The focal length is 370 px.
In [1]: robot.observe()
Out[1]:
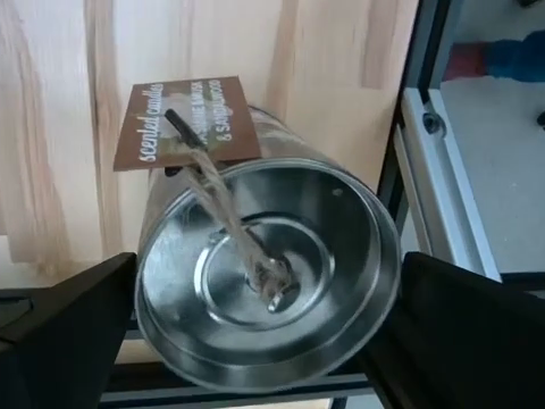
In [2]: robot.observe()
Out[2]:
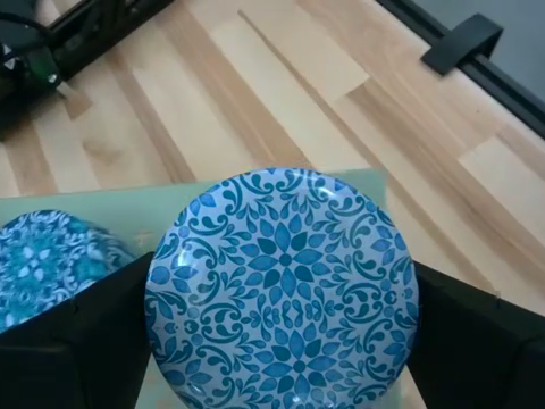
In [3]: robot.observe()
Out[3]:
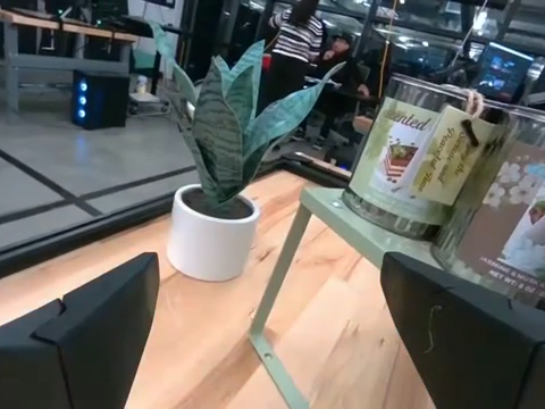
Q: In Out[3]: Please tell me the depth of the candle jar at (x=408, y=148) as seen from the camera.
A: 21.7 centimeters
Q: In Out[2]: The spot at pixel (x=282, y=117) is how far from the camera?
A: 35.0 centimeters
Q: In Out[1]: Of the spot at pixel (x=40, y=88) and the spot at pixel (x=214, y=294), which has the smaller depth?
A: the spot at pixel (x=214, y=294)
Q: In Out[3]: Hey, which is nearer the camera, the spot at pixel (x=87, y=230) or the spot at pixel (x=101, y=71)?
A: the spot at pixel (x=87, y=230)
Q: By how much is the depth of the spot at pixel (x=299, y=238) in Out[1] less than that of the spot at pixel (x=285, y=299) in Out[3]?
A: 27.8 centimeters
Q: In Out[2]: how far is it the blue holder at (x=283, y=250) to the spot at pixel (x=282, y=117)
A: 28.3 centimeters
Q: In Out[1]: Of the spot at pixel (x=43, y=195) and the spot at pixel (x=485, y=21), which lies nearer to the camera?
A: the spot at pixel (x=43, y=195)
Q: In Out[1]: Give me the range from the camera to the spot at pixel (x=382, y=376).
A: 17.0 centimeters
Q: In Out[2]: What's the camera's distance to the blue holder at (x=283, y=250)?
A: 8.2 centimeters
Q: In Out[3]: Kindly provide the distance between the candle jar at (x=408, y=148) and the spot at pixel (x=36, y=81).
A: 374.1 centimeters
